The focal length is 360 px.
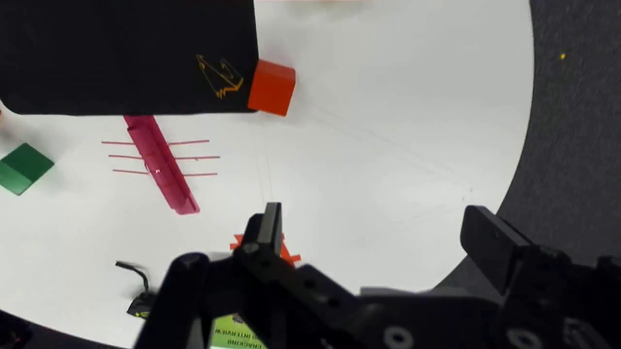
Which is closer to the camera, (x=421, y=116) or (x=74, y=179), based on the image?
(x=421, y=116)

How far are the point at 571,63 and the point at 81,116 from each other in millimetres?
1330

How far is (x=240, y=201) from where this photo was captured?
598 mm

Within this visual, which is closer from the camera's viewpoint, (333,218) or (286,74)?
(286,74)

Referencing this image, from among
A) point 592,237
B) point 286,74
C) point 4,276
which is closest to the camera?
point 286,74

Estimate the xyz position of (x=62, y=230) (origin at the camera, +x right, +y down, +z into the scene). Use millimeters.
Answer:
(-449, 100, 642)

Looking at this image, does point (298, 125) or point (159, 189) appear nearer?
point (298, 125)

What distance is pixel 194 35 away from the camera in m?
0.44

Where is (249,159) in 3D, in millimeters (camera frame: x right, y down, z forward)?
(-97, -25, 549)

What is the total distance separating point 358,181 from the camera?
1.869 feet

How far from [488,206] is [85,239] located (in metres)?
0.72

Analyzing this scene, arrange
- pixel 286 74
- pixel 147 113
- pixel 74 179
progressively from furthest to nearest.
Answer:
1. pixel 74 179
2. pixel 147 113
3. pixel 286 74

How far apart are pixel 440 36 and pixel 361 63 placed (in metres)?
0.10

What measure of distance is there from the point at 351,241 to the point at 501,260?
0.53 metres

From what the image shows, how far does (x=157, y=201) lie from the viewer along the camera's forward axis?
600 millimetres

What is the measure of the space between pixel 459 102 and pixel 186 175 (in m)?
0.42

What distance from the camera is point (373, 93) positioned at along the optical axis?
1.586 ft

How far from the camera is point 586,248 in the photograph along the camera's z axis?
5.217ft

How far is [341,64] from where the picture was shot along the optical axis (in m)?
0.46

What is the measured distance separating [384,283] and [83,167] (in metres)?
0.58

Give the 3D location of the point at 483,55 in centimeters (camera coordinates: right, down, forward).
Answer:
(21.9, -15.4, 45.3)

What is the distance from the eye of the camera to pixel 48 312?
2.585 ft

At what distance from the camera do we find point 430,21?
0.43 meters
